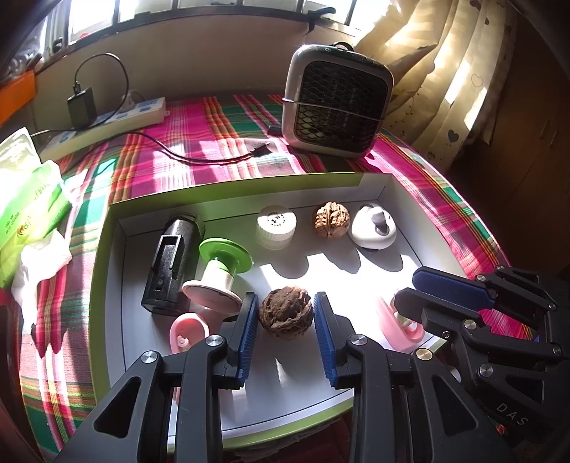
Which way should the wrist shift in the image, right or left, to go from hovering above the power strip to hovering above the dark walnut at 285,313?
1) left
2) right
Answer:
2
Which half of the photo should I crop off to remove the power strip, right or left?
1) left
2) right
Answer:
1
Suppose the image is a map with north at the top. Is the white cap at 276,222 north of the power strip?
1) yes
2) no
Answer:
2
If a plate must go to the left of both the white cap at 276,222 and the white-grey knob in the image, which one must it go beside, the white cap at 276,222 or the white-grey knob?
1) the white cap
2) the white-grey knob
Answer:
1
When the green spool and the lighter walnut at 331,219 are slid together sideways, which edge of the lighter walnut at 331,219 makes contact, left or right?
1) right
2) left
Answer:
2
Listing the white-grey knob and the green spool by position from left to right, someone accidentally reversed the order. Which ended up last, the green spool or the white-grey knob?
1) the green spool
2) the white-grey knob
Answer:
1
